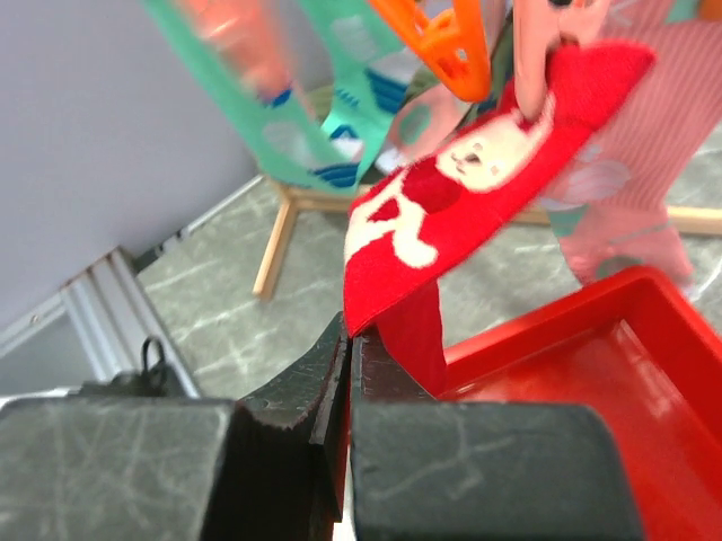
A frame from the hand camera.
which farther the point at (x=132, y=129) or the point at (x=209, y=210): point at (x=209, y=210)
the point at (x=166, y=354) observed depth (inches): 20
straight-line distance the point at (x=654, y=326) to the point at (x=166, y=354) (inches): 20
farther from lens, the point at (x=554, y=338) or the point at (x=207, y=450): point at (x=554, y=338)
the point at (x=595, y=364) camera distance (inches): 17
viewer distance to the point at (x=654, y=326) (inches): 16
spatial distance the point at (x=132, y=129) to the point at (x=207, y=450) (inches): 22
